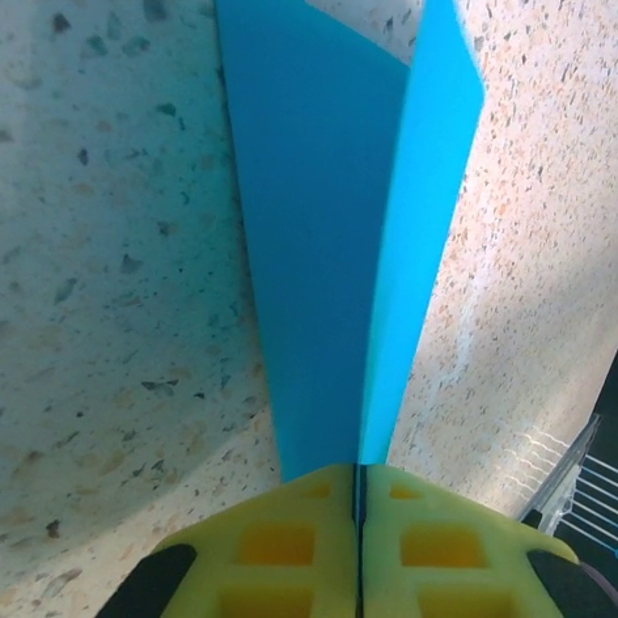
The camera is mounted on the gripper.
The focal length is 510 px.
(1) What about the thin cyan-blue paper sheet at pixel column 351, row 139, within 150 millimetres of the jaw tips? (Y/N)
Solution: Y
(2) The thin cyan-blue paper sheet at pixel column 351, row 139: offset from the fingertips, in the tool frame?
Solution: 2 millimetres to the left, then 60 millimetres up, then 12 millimetres forward
